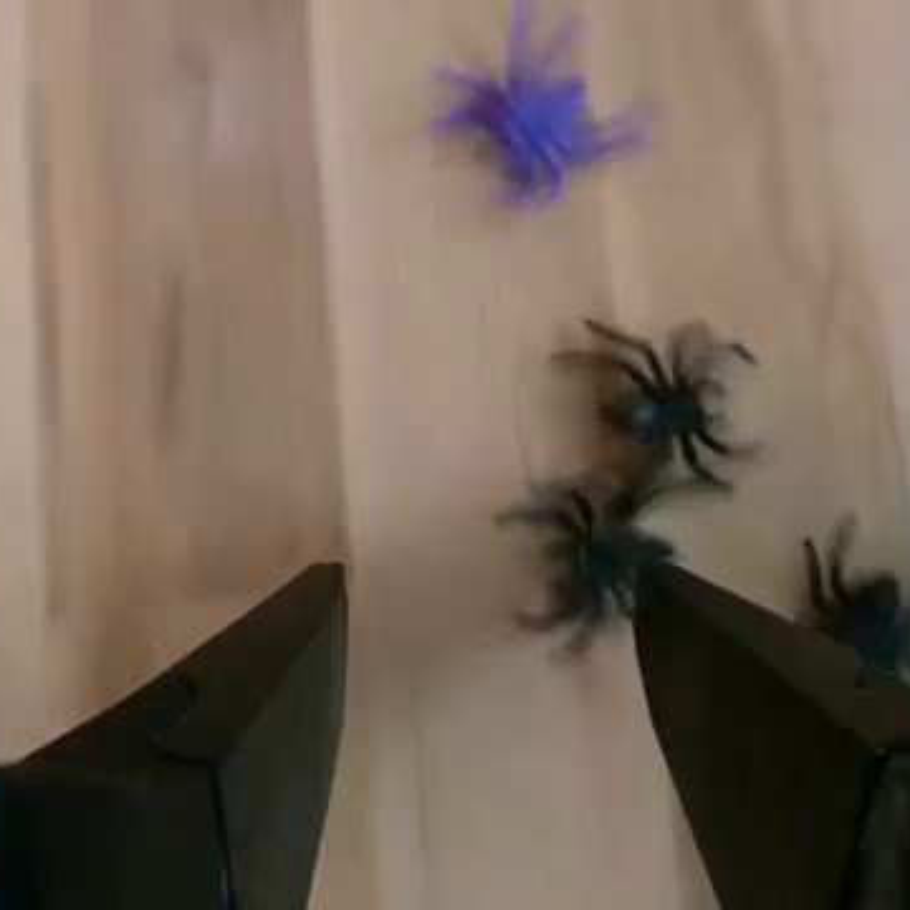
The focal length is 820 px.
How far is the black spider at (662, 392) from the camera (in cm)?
13.2
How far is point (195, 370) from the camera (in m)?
0.122
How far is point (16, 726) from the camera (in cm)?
11.4
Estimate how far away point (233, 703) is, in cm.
6.7
